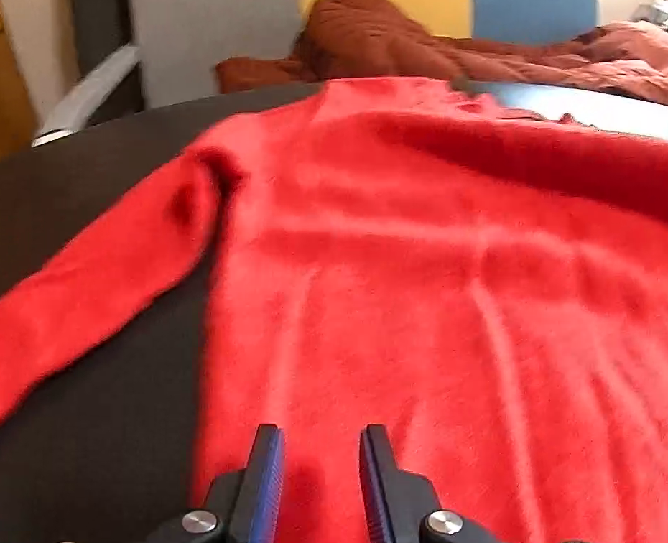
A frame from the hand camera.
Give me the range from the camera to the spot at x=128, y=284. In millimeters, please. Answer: 241 mm, roughly.
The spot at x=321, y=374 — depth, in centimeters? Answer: Roughly 18 cm.
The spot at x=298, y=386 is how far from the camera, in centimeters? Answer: The camera is 18 cm from the spot at x=298, y=386.
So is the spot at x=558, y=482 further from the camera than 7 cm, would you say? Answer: Yep
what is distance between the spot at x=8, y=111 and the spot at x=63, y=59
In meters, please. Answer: ~0.23 m
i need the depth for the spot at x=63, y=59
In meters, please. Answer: 1.06 m.
